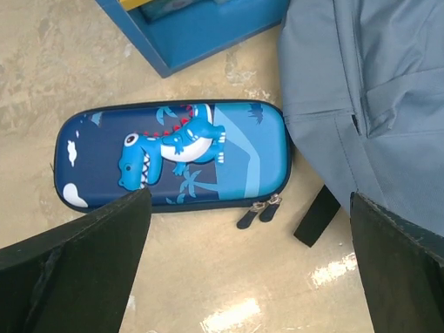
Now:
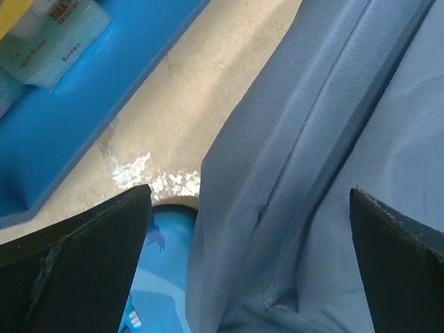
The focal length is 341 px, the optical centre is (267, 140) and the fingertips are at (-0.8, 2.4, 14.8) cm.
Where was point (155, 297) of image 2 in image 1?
[239, 150]
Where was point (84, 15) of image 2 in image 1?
out of view
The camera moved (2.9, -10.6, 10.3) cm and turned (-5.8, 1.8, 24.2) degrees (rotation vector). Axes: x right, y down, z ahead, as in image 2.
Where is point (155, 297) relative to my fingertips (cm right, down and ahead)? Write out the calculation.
Match in image 1: (239, 150)
Lens distortion: small
Without the rotation = (239, 150) rotated by (5.8, -1.8, -24.2) degrees = (228, 129)
Shift in y = 129 - 297 = -168 px
Pixels from centre = 129 - 140 = -11 px
Depth = (focal length * move down - pixels from centre * move ahead) / shift = (341 * (-10.6) - (-11) * 10.3) / (-168) = (-3614.6 - (-113.3)) / (-168) = -3501.3 / (-168) = 20.8 cm
Right of the camera = (x - centre x) * depth / focal length = (155 - 267) * 20.8 / 341 = -6.8 cm
Down from the camera = (y - centre y) * depth / focal length = (297 - 140) * 20.8 / 341 = 9.6 cm
From the fingertips = (right, down, depth) - fingertips = (-6.8, 9.6, 20.8) - (-0.8, 2.4, 14.8) = (-6.0, 7.2, 6.0) cm
Between the fingers? no
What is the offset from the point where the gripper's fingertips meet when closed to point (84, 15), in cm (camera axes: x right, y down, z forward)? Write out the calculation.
Match in image 1: out of view, so can't triangulate
Depth by eye ≈ 22.1 cm
Right of the camera ≈ -12.1 cm
Down from the camera ≈ -8.2 cm
From the fingertips = (right, down, depth) - fingertips = (-12.1, -8.2, 22.1) - (-0.8, 2.4, 14.8) = (-11.3, -10.6, 7.3) cm
Between the fingers? no
